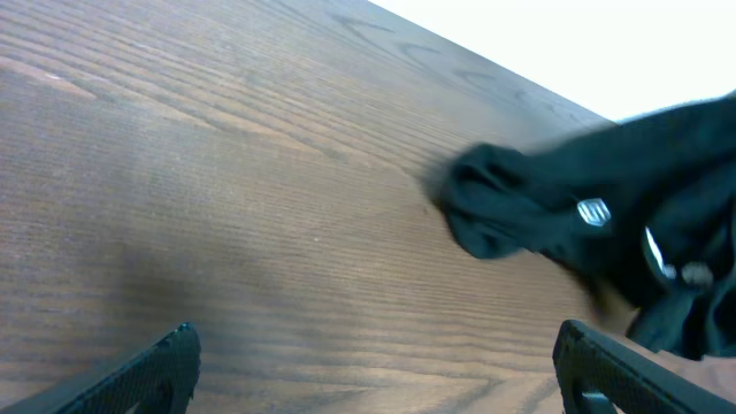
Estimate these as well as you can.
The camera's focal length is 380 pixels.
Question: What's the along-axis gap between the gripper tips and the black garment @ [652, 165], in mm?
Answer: That'd be 245 mm.

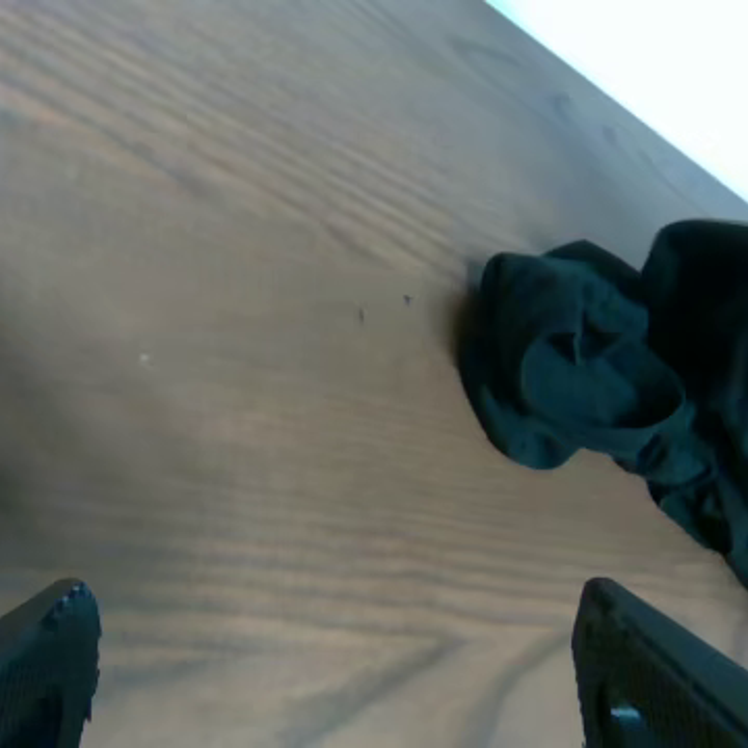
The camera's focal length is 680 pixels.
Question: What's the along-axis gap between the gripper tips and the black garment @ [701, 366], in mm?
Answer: That'd be 279 mm.

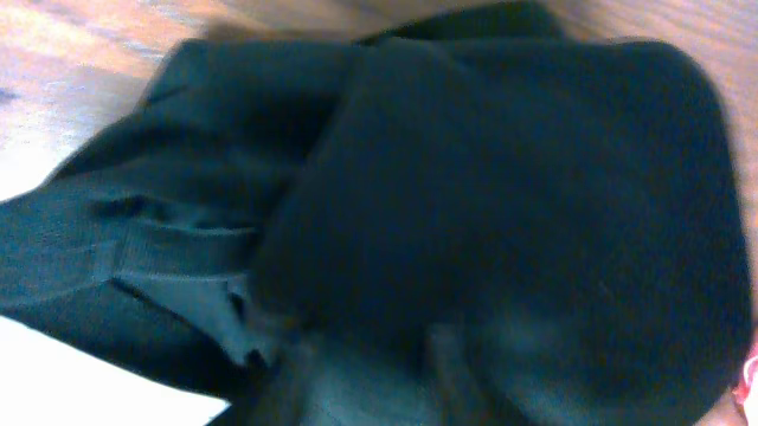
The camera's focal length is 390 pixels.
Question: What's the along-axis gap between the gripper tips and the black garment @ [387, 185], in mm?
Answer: That'd be 31 mm.

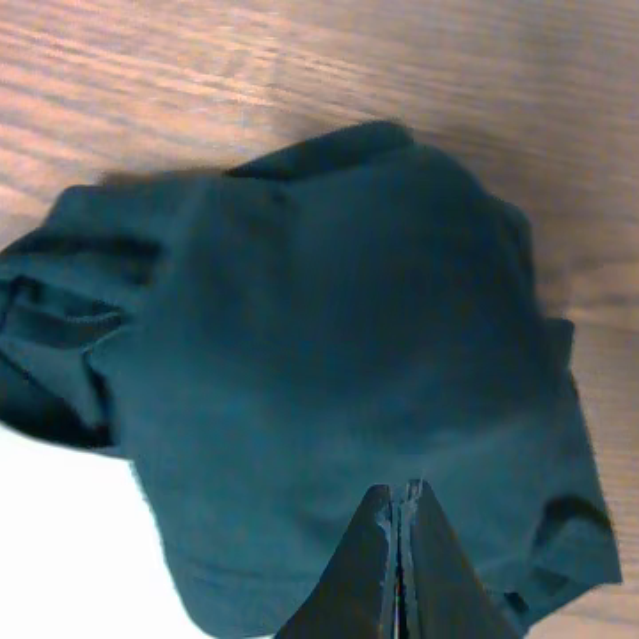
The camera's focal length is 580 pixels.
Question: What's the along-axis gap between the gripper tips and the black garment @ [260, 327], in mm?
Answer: That'd be 119 mm.

